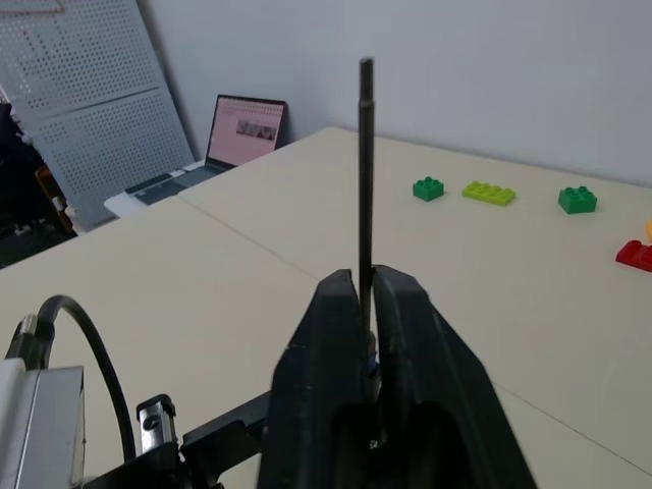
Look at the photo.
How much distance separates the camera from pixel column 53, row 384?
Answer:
11.5 cm
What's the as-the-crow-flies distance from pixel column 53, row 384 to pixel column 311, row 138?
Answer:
80.1 cm
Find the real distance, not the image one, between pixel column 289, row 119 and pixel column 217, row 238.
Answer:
53.9 cm
